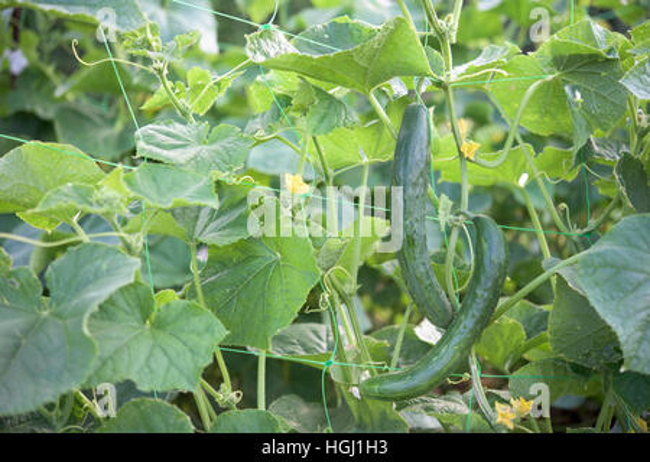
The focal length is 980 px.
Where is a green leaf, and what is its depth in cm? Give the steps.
Location: (344, 52)
Endpoints: (246, 49), (425, 55)
Apparent size = √((425 - 246)² + (55 - 49)²) = 179 px
True size ≈ 18.0 cm
Distance = focal length · true size / apparent size = 980 · 18.0 / 179 = 98.5 cm
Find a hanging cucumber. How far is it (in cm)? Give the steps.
Location: (416, 217)
Endpoints: (408, 107), (434, 324)
Apparent size = √((434 - 408)² + (324 - 107)²) = 219 px
True size ≈ 21.9 cm
Distance = focal length · true size / apparent size = 980 · 21.9 / 219 = 98.0 cm
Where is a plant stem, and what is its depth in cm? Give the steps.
Location: (462, 171)
Endpoints: (445, 35), (457, 309)
Apparent size = √((457 - 445)² + (309 - 35)²) = 274 px
True size ≈ 28.2 cm
Distance = focal length · true size / apparent size = 980 · 28.2 / 274 = 100.9 cm
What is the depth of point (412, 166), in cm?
97.7
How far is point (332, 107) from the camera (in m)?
1.049
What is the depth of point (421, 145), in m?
0.979
